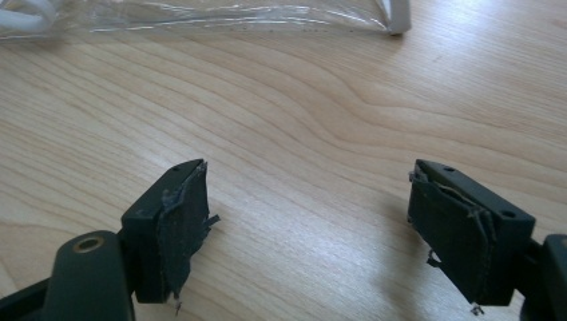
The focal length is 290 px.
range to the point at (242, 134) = 0.14 m
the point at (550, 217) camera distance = 0.12 m
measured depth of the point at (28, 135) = 0.14 m
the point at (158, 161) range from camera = 0.13 m
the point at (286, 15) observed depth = 0.18 m
